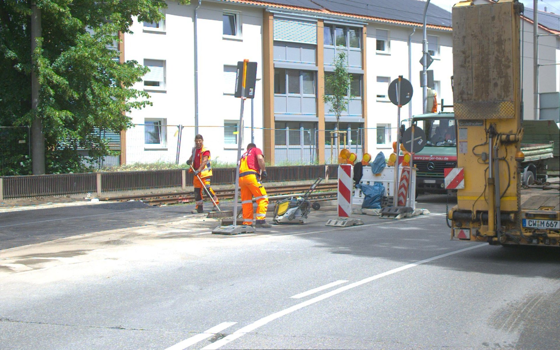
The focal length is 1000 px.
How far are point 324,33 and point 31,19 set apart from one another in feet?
71.3

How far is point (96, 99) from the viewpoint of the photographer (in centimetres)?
3143

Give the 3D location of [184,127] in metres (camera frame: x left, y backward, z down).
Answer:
(4.26, -45.39, -1.98)

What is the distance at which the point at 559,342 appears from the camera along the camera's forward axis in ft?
26.7

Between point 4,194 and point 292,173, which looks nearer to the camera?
point 4,194

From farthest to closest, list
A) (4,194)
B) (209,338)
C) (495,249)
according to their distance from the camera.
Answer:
(4,194) > (495,249) > (209,338)

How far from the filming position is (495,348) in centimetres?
783

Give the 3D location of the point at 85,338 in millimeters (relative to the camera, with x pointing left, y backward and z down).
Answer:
(1578, -8163, 1353)

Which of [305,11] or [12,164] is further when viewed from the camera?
[305,11]

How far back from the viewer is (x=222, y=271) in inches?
488

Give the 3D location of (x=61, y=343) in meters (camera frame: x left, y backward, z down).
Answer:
(1.73, -7.95, 1.36)

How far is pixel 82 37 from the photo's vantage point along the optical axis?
1241 inches

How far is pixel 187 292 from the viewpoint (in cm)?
1066

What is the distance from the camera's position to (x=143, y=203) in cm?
2587

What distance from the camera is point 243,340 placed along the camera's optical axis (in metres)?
8.13

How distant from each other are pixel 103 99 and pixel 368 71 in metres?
24.8

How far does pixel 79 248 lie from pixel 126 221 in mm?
4878

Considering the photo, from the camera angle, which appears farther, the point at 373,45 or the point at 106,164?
the point at 373,45

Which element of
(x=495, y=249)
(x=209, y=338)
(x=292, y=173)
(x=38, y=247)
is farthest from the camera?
(x=292, y=173)

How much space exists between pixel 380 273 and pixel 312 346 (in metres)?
4.49

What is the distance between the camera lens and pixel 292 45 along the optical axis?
163 feet

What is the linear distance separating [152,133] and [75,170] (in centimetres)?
1296

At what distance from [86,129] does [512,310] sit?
23.4 metres
